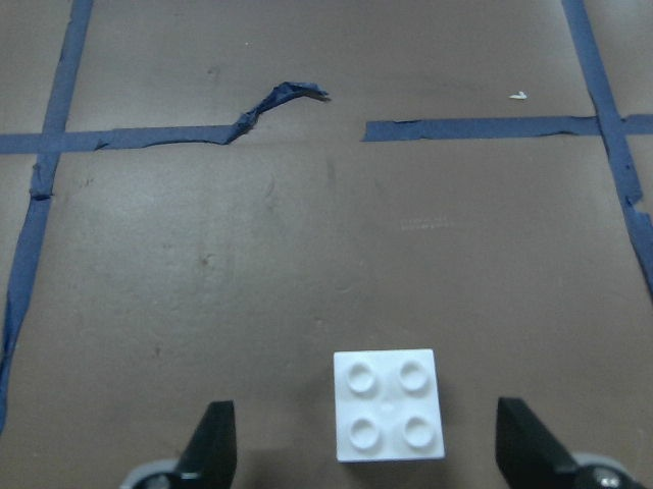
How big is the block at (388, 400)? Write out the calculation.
True size ≈ 3.2 cm
Edge pixels: (387, 351), (391, 460)
Size in the image = √((391 − 387)² + (460 − 351)²) = 109 px
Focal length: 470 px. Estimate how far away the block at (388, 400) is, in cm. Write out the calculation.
Depth = focal length × true size / size in the image = 470 × 3.2 / 109 = 13.8 cm
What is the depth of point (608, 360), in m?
0.169
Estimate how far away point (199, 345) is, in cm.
17.3
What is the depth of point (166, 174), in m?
0.200
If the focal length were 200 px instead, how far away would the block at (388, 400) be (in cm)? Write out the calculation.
Depth = focal length × true size / size in the image = 200 × 3.2 / 109 = 5.9 cm
